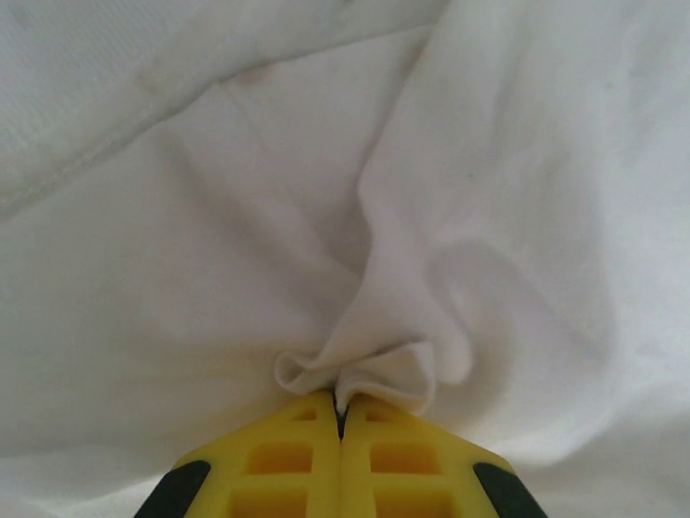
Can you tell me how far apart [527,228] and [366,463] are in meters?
0.062

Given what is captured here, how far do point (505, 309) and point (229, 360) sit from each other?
6.3cm

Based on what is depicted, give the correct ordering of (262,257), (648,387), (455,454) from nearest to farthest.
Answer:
(455,454) < (262,257) < (648,387)

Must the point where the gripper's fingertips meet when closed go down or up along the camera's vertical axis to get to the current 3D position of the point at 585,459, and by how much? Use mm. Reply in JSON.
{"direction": "down", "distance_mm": 22}

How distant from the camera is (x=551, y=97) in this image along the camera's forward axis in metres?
0.087

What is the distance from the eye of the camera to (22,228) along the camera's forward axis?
76 millimetres

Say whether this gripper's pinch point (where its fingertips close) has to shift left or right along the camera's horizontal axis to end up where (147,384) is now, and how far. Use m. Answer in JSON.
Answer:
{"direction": "left", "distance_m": 0.042}

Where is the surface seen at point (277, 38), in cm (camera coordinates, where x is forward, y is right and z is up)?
(7.5, -1.1, 4.0)

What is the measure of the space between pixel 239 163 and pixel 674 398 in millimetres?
131

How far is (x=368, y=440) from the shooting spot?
71 millimetres

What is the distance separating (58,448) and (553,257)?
4.68 inches

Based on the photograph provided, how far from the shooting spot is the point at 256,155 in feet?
0.260

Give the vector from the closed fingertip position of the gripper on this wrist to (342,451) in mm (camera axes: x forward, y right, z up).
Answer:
(-26, 0, 4)

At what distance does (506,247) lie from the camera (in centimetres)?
9.7

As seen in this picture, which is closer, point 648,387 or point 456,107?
point 456,107

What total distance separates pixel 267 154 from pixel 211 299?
31 mm

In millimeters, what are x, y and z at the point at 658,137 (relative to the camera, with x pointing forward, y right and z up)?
(93, 71, 28)

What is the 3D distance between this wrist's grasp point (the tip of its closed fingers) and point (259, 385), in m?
0.020

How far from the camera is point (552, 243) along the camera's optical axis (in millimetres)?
97

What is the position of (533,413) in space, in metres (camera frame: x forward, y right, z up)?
(0.105, 0.049, -0.038)

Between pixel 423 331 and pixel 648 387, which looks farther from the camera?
pixel 648 387

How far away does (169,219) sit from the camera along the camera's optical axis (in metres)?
0.082

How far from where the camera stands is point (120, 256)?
82 millimetres

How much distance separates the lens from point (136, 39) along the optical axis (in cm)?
7.0

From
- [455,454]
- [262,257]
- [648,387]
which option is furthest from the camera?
[648,387]

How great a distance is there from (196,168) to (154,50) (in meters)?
0.021
